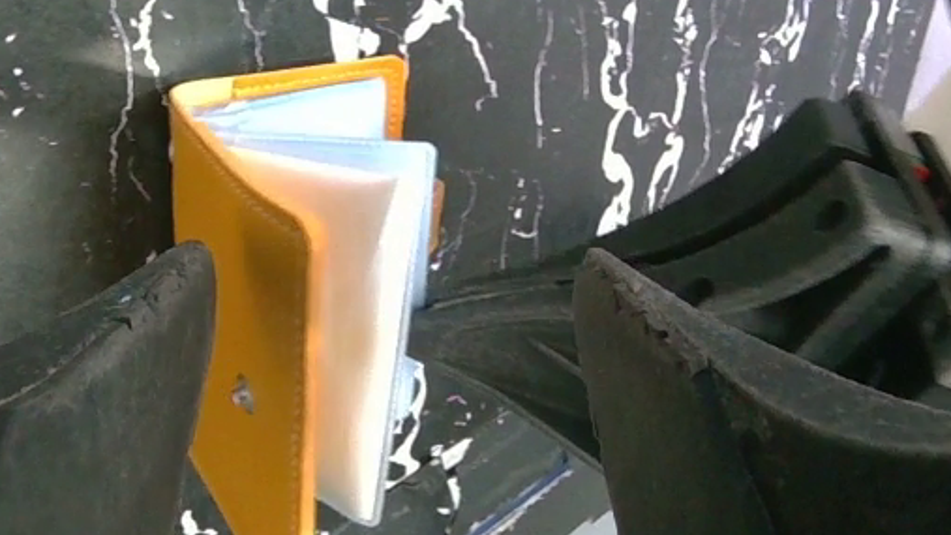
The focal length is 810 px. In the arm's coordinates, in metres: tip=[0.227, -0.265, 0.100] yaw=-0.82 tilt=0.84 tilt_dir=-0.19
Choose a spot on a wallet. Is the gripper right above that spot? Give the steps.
Wallet: pixel (355, 235)
Going straight down, the gripper lands at: (170, 126)
Error right in the image ≈ 0.013 m
Error up in the image ≈ -0.012 m
Image right, in the arm's axes = (cos(yaw), sin(yaw)) = (cos(-0.82), sin(-0.82)) = (0.682, -0.731)
Image up, in the arm's axes = (-sin(yaw), cos(yaw)) = (0.731, 0.682)
Move = error right × image right + error up × image up = 0.013 × (0.682, -0.731) + (-0.012) × (0.731, 0.682) = (0.000, -0.018) m
Goal = tip + move = (0.227, -0.265) + (0.000, -0.018) = (0.227, -0.283) m
Length of the move = √(0.000² + (-0.018)²) = 0.018 m
Lined up (within 0.02 m)? 0.018 < 0.02, so yes
